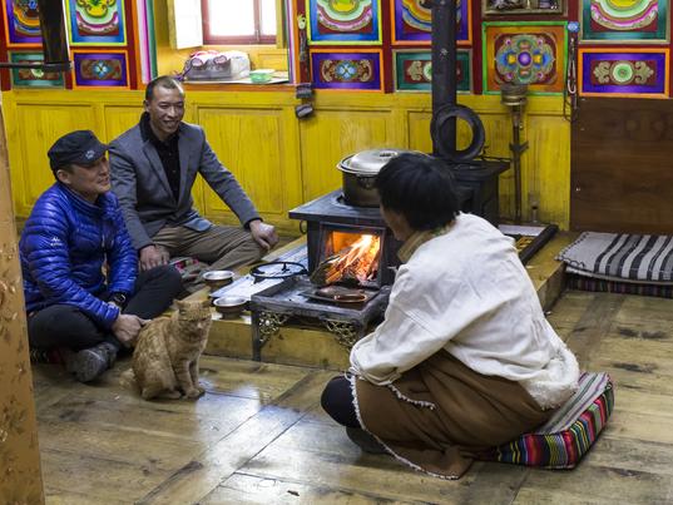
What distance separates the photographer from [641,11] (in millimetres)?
5659

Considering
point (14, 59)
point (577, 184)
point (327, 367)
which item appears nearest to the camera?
point (327, 367)

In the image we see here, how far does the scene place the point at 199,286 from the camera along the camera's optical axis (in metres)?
5.41

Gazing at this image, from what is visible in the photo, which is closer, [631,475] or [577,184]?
[631,475]

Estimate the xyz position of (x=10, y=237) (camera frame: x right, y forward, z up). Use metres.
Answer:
(-0.73, 2.61, 0.03)

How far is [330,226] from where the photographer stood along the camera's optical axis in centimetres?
519

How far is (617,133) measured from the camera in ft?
19.3

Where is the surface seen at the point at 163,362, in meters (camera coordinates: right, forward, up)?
(-0.65, 4.36, -0.41)

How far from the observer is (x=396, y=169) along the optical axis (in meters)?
3.50

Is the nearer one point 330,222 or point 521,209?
point 330,222

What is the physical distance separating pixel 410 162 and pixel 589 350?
167cm

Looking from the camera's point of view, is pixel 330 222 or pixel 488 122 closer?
pixel 330 222

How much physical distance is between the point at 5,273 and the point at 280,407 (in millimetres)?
1880

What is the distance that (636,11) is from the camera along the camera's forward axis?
18.6 feet

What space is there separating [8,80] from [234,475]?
4341 millimetres

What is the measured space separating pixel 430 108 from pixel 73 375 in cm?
250

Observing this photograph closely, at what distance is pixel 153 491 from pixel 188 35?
153 inches

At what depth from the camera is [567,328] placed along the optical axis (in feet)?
16.7

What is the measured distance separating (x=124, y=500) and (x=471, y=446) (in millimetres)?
1103

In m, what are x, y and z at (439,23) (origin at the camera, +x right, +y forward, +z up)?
(0.49, 5.57, 1.10)

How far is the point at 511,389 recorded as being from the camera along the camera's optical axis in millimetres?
3541

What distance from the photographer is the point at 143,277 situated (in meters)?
5.07

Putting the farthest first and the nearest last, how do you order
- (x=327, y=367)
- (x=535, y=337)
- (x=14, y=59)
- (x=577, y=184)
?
(x=14, y=59), (x=577, y=184), (x=327, y=367), (x=535, y=337)
